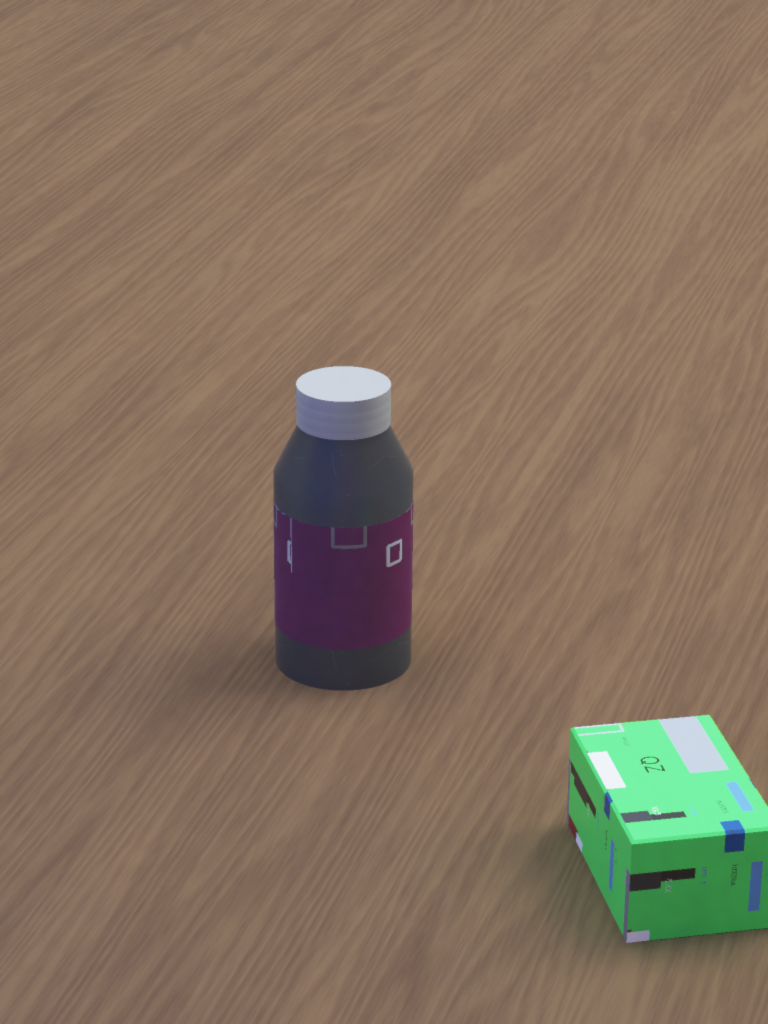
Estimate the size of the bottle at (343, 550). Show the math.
Physical size ~ 10.5 cm
Edges: (343, 366), (343, 690)
Apparent size = 690 - 366 = 324 px
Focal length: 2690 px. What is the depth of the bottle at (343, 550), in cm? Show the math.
Distance = focal length * physical size / apparent size = 2690 * 10.5 / 324 = 87.2 cm
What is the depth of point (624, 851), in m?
0.732
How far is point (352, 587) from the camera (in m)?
0.854
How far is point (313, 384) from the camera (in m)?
0.849
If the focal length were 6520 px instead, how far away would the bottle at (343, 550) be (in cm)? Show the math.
Distance = focal length * physical size / apparent size = 6520 * 10.5 / 324 = 211.3 cm
